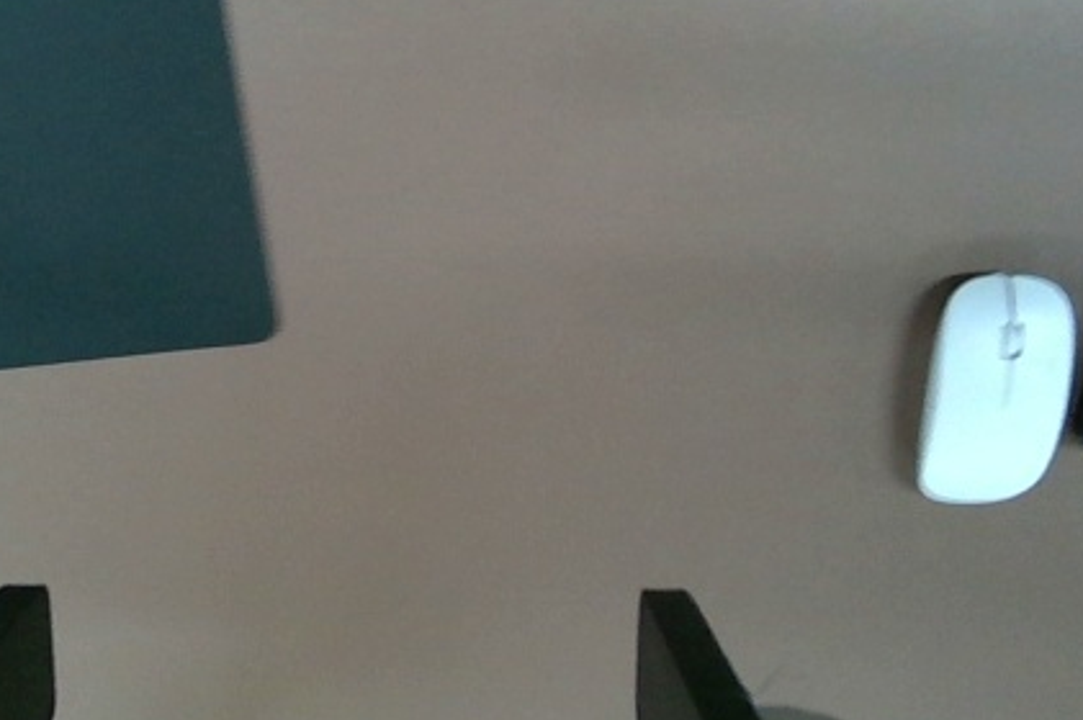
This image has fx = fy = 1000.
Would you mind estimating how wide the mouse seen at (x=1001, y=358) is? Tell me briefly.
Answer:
I'd estimate 6.2 cm.
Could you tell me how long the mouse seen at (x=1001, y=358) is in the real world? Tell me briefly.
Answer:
Somewhere around 10.9 cm.
